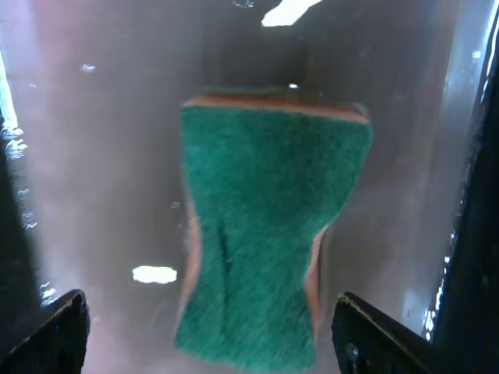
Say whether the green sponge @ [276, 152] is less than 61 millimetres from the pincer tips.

Yes

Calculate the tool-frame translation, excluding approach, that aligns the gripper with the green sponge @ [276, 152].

19 millimetres right, 41 millimetres up

